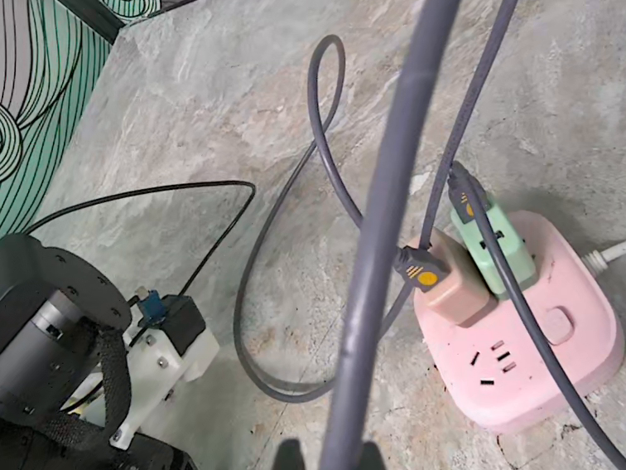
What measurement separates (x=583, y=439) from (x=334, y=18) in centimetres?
42.2

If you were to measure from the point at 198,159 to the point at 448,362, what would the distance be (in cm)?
35.9

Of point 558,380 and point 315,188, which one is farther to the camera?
point 315,188

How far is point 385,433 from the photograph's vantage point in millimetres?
364

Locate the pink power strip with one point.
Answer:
(518, 343)

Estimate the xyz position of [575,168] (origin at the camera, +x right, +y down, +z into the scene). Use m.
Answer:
(0.173, -0.042, 0.361)

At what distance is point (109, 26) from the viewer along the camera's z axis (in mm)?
858

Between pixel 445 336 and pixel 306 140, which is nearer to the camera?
pixel 445 336

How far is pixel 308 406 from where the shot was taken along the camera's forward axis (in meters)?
0.40

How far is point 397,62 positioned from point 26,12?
1.879 ft

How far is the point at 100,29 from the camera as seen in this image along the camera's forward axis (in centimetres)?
85.6

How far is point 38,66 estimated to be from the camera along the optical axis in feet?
2.56

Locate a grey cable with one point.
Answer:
(410, 116)

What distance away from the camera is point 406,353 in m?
0.38

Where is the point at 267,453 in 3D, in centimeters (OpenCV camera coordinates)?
(-3.0, 13.4, 40.1)

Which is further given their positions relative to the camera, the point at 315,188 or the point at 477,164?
the point at 315,188

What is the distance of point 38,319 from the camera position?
259mm

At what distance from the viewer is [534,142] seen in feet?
1.26

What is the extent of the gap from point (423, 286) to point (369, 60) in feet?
0.92
